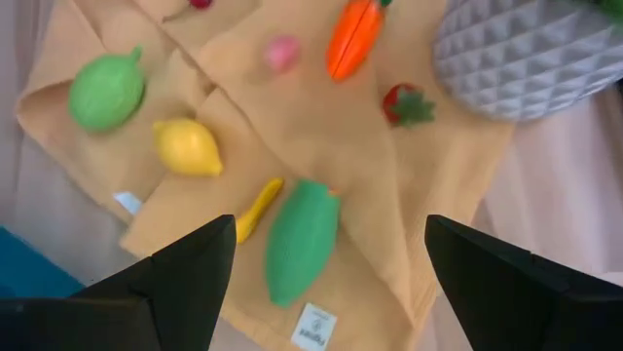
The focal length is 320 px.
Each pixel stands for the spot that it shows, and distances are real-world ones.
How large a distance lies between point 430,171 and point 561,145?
0.381ft

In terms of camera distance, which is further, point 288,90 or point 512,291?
point 288,90

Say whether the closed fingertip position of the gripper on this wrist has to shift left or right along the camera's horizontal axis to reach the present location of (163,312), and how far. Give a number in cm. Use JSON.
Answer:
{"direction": "left", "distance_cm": 3.8}

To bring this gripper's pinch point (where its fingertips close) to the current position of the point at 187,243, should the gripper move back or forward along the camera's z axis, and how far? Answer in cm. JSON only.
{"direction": "back", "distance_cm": 3.0}

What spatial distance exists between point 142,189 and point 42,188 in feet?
0.311

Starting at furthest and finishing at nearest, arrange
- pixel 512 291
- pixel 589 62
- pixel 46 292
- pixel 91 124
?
pixel 91 124 > pixel 46 292 > pixel 589 62 > pixel 512 291

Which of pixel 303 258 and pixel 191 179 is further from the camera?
pixel 191 179

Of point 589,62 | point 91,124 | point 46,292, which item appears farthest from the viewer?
point 91,124

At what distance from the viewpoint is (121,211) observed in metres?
0.268

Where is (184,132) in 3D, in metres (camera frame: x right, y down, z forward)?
(-0.097, -0.033, 0.244)

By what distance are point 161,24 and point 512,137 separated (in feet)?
1.116

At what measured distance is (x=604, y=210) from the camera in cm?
25.3

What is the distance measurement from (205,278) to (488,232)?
24.6 cm

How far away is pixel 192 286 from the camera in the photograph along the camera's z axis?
7.1 cm

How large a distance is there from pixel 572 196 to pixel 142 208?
353 mm

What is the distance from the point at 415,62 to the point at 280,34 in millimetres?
124

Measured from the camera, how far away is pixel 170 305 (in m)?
0.062

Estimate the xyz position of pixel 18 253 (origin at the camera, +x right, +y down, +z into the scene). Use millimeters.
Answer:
(-242, 66, 262)

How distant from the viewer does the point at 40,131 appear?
0.948ft

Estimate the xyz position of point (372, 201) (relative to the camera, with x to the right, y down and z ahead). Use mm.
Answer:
(47, 20, 241)

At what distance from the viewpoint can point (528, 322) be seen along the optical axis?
6.6 cm

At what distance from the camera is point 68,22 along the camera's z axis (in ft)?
0.998

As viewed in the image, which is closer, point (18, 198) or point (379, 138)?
point (379, 138)

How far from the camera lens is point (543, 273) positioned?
2.66 inches

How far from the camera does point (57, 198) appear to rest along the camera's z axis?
0.277 meters

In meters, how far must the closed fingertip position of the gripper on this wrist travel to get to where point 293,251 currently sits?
0.114

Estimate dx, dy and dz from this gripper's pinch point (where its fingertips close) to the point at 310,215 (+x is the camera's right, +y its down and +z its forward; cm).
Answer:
(-1.1, 1.0, 11.1)
